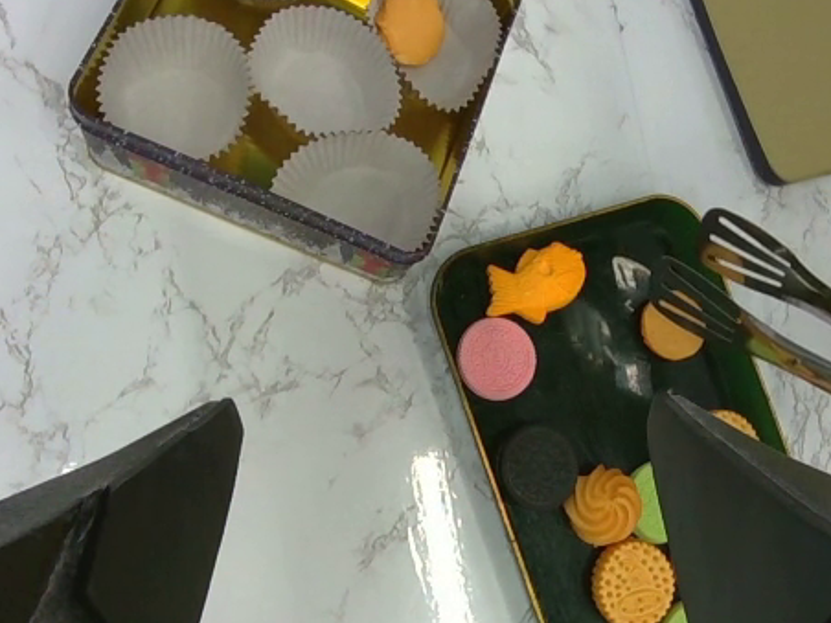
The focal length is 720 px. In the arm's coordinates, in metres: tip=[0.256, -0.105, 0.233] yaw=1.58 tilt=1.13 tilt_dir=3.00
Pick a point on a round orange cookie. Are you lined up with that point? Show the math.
Round orange cookie: at (631, 574)
Spot straight below the gripper: (308, 458)
Gap right in the image ≈ 0.171 m
Gap up in the image ≈ -0.061 m
Image right, in the arm's axes = (cos(yaw), sin(yaw)) = (cos(1.58), sin(1.58)) = (-0.009, 1.000)
Image up, in the arm's axes = (-sin(yaw), cos(yaw)) = (-1.000, -0.009)
Move = gap right × image right + gap up × image up = 0.171 × (-0.009, 1.000) + (-0.061) × (-1.000, -0.009) = (0.059, 0.172) m
New position = tip + move = (0.256, -0.105) + (0.059, 0.172) = (0.315, 0.067) m
Distance to move = √(0.059² + 0.172²) = 0.182 m
Lined up (within 0.02 m)? 0.182 ≥ 0.02, so no
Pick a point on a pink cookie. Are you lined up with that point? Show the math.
Pink cookie: at (497, 350)
Spot straight below the gripper: (308, 458)
Gap right in the image ≈ 0.096 m
Gap up in the image ≈ 0.057 m
Image right, in the arm's axes = (cos(yaw), sin(yaw)) = (cos(1.58), sin(1.58)) = (-0.009, 1.000)
Image up, in the arm's axes = (-sin(yaw), cos(yaw)) = (-1.000, -0.009)
Move = gap right × image right + gap up × image up = 0.096 × (-0.009, 1.000) + 0.057 × (-1.000, -0.009) = (-0.058, 0.095) m
New position = tip + move = (0.256, -0.105) + (-0.058, 0.095) = (0.198, -0.010) m
Distance to move = √((-0.058)² + 0.095²) = 0.111 m
Lined up (within 0.02 m)? 0.111 ≥ 0.02, so no
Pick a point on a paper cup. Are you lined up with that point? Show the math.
Paper cup: at (173, 78)
Spot straight below the gripper: (308, 458)
Gap right in the image ≈ -0.075 m
Gap up in the image ≈ 0.176 m
Image right, in the arm's axes = (cos(yaw), sin(yaw)) = (cos(1.58), sin(1.58)) = (-0.009, 1.000)
Image up, in the arm's axes = (-sin(yaw), cos(yaw)) = (-1.000, -0.009)
Move = gap right × image right + gap up × image up = -0.075 × (-0.009, 1.000) + 0.176 × (-1.000, -0.009) = (-0.175, -0.077) m
New position = tip + move = (0.256, -0.105) + (-0.175, -0.077) = (0.081, -0.182) m
Distance to move = √((-0.175)² + (-0.077)²) = 0.191 m
Lined up (within 0.02 m)? 0.191 ≥ 0.02, so no
